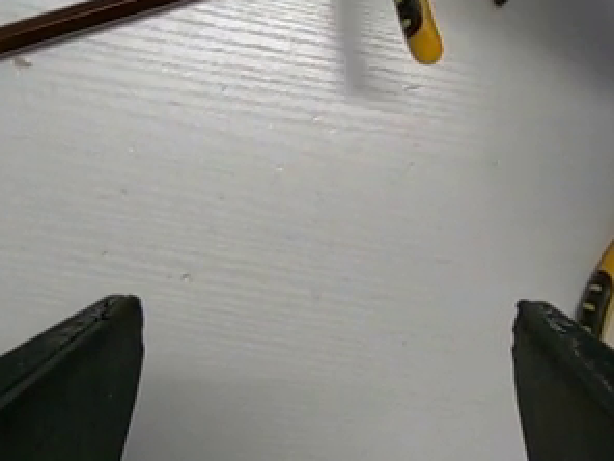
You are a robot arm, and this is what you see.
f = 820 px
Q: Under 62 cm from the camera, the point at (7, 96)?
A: Yes
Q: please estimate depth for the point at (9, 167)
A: 32.2 cm.
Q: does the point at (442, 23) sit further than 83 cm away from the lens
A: No
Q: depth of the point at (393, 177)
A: About 35.1 cm from the camera.
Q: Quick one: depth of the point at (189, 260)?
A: The depth is 33.7 cm.
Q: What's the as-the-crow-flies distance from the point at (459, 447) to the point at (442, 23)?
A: 18.8 cm
